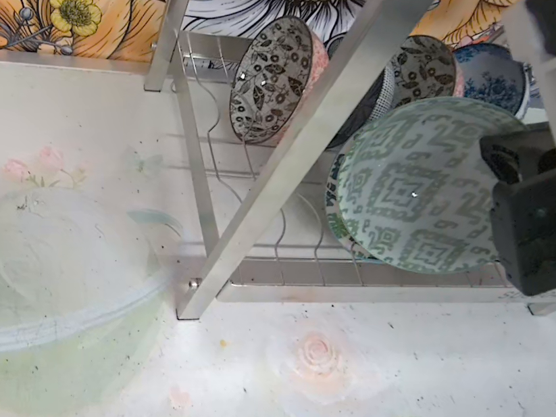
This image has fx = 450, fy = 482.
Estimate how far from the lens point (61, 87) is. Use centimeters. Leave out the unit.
46.6

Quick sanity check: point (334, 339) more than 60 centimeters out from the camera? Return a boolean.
False

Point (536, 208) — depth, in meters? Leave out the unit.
0.282

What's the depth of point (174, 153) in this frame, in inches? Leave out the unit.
19.1

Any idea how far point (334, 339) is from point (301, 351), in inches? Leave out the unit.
1.5

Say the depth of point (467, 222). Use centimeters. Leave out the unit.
39.1

